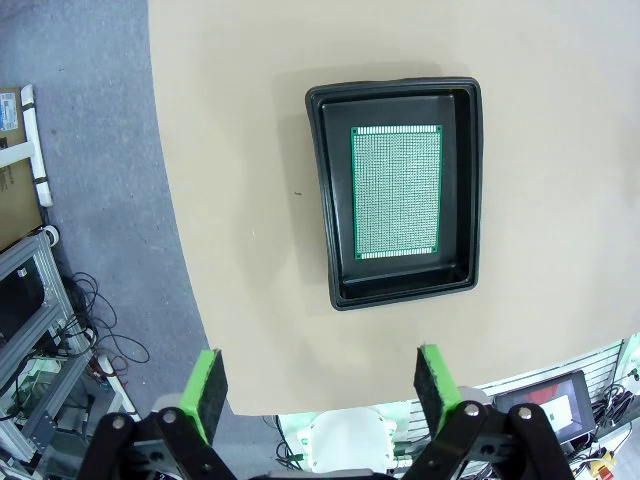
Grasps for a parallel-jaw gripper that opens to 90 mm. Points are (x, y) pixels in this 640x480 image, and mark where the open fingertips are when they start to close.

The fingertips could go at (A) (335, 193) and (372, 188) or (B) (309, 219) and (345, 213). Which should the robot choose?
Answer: B

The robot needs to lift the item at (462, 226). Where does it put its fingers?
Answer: [[301, 191], [350, 207]]

